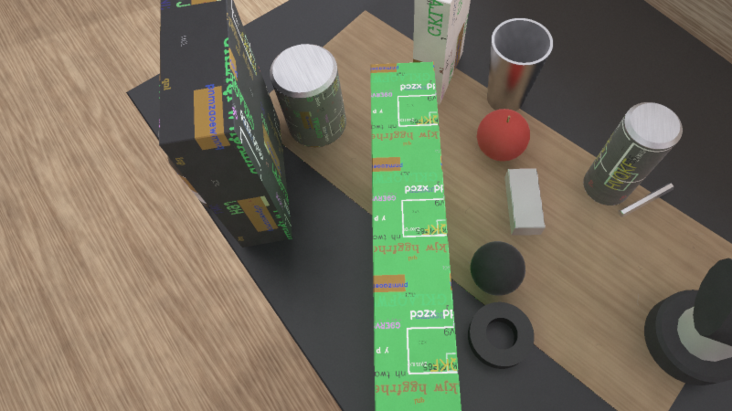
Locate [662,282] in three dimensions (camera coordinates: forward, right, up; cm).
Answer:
(55.2, 32.0, -8.3)

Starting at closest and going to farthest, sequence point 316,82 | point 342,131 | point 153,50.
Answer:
point 316,82, point 342,131, point 153,50

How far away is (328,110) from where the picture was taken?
0.589 metres

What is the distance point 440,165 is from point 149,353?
39.98 inches

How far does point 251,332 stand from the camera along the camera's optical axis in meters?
1.181

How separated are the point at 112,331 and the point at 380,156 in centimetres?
104.5

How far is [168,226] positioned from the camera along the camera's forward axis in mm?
1306

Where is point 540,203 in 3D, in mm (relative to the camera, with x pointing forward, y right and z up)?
(575, 195, 3)

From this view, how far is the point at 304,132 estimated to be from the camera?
24.33 inches

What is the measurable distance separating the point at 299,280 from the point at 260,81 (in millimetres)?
224

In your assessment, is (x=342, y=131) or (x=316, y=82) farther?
(x=342, y=131)

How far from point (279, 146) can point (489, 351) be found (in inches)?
13.08

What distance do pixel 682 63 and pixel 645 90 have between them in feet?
0.233

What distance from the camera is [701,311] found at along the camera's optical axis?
43.6 centimetres

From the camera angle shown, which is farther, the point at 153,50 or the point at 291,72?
the point at 153,50

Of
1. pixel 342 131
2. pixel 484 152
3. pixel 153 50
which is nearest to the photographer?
pixel 484 152

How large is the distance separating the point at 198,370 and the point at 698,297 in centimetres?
100.6

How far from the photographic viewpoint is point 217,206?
1.644 feet

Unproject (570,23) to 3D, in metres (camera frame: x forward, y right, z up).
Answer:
(0.713, 0.284, 0.253)

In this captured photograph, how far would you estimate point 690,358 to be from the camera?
486 millimetres

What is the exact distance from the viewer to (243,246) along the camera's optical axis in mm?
597

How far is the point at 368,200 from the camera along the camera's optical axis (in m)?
0.616
